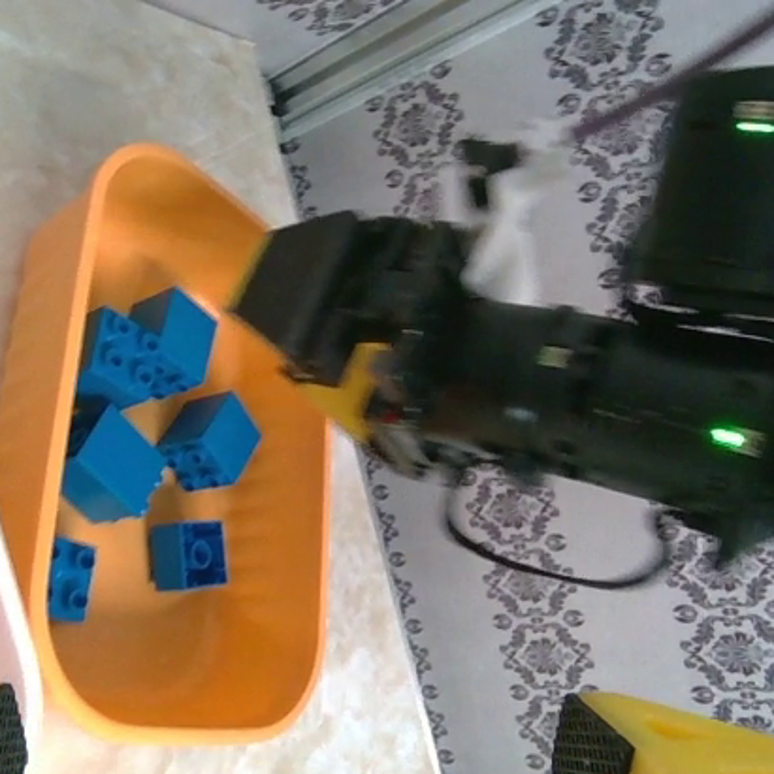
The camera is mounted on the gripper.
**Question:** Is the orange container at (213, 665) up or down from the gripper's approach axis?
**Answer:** down

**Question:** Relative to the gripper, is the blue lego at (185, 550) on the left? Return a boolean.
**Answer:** true

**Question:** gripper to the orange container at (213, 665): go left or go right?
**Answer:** left

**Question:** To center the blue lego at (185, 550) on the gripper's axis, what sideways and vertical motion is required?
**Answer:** left 5 cm; down 12 cm

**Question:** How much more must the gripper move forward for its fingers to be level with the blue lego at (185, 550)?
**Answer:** around 22 cm

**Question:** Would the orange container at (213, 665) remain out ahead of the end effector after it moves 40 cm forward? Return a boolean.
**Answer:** false

